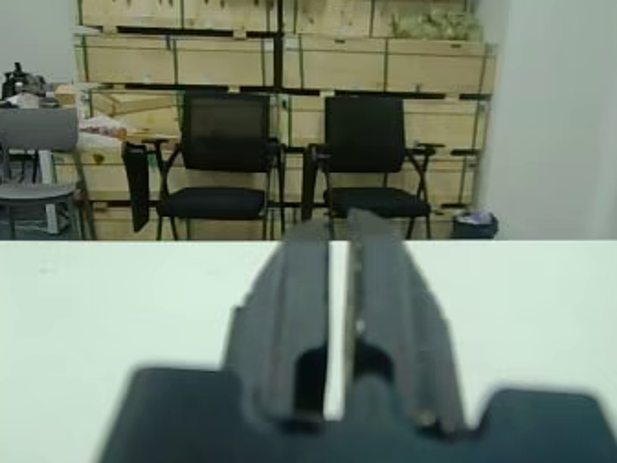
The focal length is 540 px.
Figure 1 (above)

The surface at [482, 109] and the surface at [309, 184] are 0.97m apart.
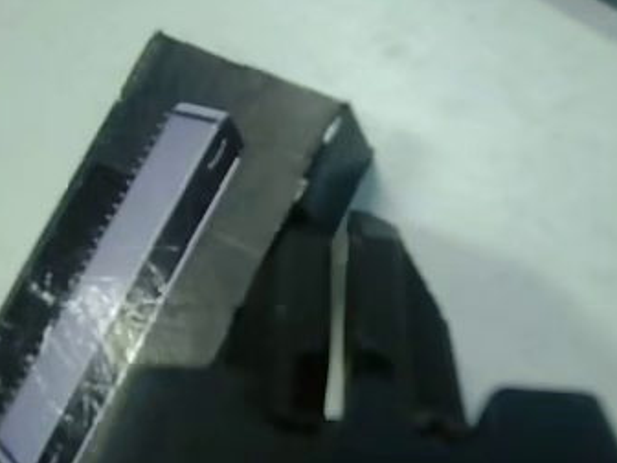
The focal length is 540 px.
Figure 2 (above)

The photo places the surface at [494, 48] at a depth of 0.13m.
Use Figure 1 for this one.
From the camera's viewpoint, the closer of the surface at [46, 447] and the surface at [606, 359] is the surface at [46, 447].
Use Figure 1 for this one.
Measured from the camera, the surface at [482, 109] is 2.75m away.
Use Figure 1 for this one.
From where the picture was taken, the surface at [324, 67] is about 2.75m away.
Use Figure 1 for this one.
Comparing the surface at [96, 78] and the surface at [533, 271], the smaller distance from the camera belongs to the surface at [533, 271].
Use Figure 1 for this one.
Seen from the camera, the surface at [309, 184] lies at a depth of 2.57m.
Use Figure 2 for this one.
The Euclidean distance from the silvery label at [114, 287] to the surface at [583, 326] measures 0.10m.
